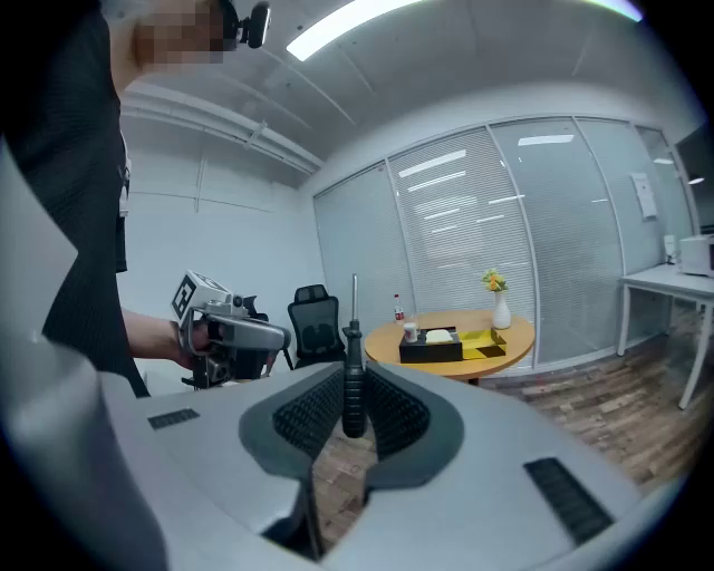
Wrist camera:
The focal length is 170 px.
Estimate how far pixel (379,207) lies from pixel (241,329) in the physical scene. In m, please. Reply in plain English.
The segment joining pixel (241,329) and pixel (379,207) has a length of 1.795 meters.

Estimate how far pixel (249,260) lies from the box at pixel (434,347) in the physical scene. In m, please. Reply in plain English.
The segment joining the box at pixel (434,347) and pixel (249,260) has a length of 1.771 meters.

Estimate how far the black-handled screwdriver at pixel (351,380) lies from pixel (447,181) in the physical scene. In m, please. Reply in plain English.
The segment joining pixel (447,181) and the black-handled screwdriver at pixel (351,380) has a length of 1.800 meters.

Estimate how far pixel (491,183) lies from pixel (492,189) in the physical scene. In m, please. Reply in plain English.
The segment joining pixel (492,189) and pixel (491,183) has a length of 0.055 meters.

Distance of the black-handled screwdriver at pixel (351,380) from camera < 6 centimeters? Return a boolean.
false

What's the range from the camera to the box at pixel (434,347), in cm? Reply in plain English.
The box at pixel (434,347) has a depth from the camera of 60.6 centimeters.

